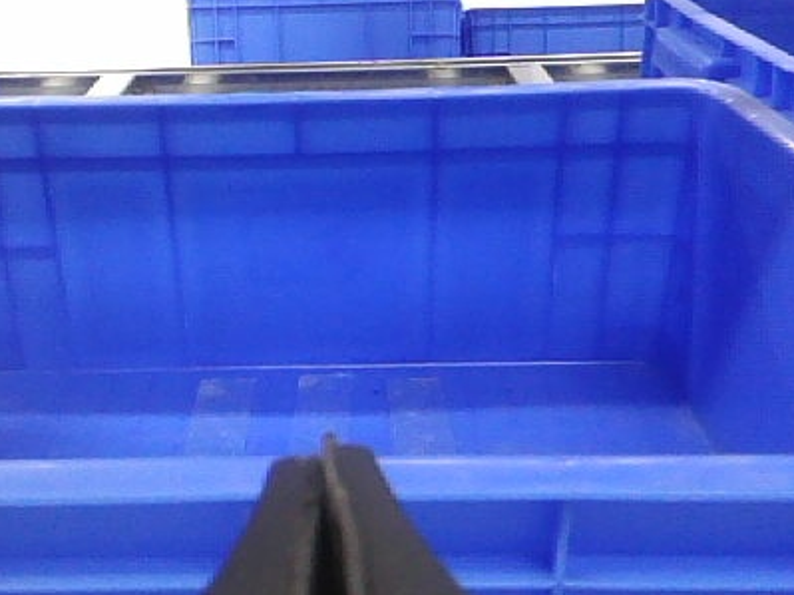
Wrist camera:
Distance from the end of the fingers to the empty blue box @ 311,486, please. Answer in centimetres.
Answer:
1.7 cm
